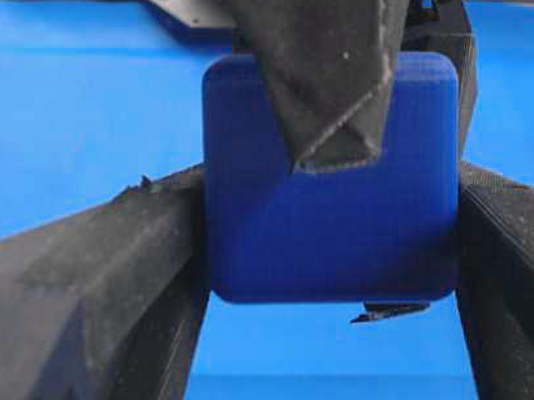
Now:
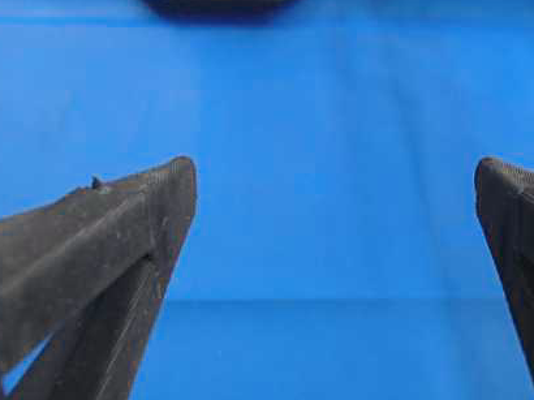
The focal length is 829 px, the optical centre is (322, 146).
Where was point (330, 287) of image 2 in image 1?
[362, 359]
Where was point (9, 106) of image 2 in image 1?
[19, 147]
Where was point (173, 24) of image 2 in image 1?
[195, 54]
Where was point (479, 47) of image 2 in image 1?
[522, 81]
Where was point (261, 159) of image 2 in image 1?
hidden
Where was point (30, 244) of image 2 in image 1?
on the gripper
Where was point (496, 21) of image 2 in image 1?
out of view
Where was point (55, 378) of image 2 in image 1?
on the gripper
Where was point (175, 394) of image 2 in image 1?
out of view
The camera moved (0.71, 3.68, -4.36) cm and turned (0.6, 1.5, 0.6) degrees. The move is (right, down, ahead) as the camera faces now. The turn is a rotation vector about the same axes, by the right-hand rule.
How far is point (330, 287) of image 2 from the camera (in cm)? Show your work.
Same point in image 1: (362, 359)
Lens distortion: small
Corrected for the turn = (362, 359) rotated by (-0.6, -1.5, -0.6) degrees = (343, 368)
Shift in y = 368 − 287 = 81 px
Pixels from centre = 368 − 146 = 222 px
Depth = (focal length × move down − pixels from centre × move ahead) ÷ shift = (829 × 3.68 − 222 × (-4.36)) ÷ 81 = (3050.72 − (-967.92)) ÷ 81 = 4018.64 ÷ 81 = 49.6 cm
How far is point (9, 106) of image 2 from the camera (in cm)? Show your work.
Same point in image 1: (19, 147)
Lens distortion: small
Corrected for the turn = (19, 147) rotated by (-0.6, -1.5, -0.6) degrees = (-6, 159)
Shift in y = 159 − 106 = 53 px
Pixels from centre = 159 − 146 = 13 px
Depth = (focal length × move down − pixels from centre × move ahead) ÷ shift = (829 × 3.68 − 13 × (-4.36)) ÷ 53 = (3050.72 − (-56.68)) ÷ 53 = 3107.4 ÷ 53 = 58.6 cm
